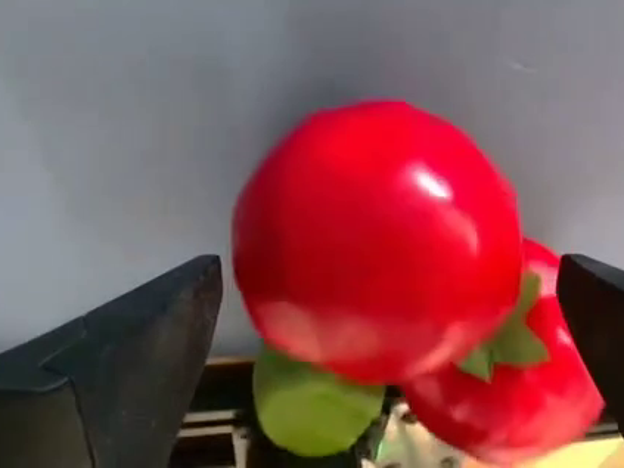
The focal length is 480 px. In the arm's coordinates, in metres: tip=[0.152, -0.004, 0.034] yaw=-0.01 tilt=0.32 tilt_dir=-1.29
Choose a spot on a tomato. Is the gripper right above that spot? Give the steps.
Tomato: at (381, 238)
Spot straight below the gripper: (404, 284)
Error right in the picture: about -0.006 m
Error up in the picture: about 0.014 m
Picture right, in the arm's axes = (cos(yaw), sin(yaw)) = (cos(-0.01), sin(-0.01)) = (1.000, -0.010)
Picture up, in the arm's axes = (-sin(yaw), cos(yaw)) = (0.010, 1.000)
Move = error right * picture right + error up * picture up = -0.006 * (1.000, -0.010) + 0.014 * (0.010, 1.000) = (-0.006, 0.014) m
Goal = tip + move = (0.152, -0.004) + (-0.006, 0.014) = (0.146, 0.010) m
Distance to move = sqrt((-0.006)^2 + 0.014^2) = 0.015 m
Lined up (within 0.02 m)? 0.015 < 0.02, so yes
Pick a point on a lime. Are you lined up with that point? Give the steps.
Lime: at (307, 408)
Spot straight below the gripper: (404, 284)
Error right in the picture: about -0.027 m
Error up in the picture: about -0.076 m
Picture right, in the arm's axes = (cos(yaw), sin(yaw)) = (cos(-0.01), sin(-0.01)) = (1.000, -0.010)
Picture up, in the arm's axes = (-sin(yaw), cos(yaw)) = (0.010, 1.000)
Move = error right * picture right + error up * picture up = -0.027 * (1.000, -0.010) + (-0.076) * (0.010, 1.000) = (-0.028, -0.076) m
Goal = tip + move = (0.152, -0.004) + (-0.028, -0.076) = (0.124, -0.080) m
Distance to move = sqrt((-0.028)^2 + (-0.076)^2) = 0.081 m
Lined up (within 0.02 m)? 0.081 >= 0.02, so no
